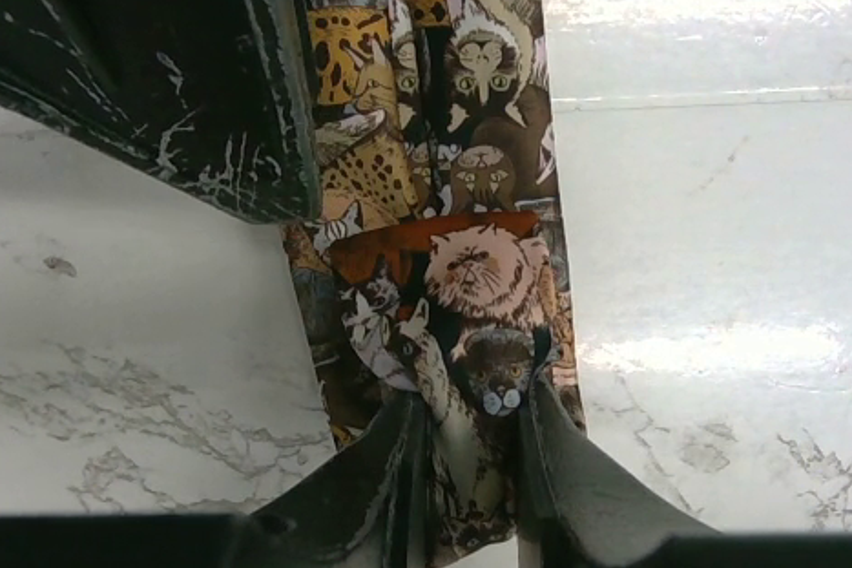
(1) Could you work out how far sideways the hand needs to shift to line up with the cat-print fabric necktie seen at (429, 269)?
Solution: left: 0.8 cm
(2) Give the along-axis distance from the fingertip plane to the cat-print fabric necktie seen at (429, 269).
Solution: 0.8 cm
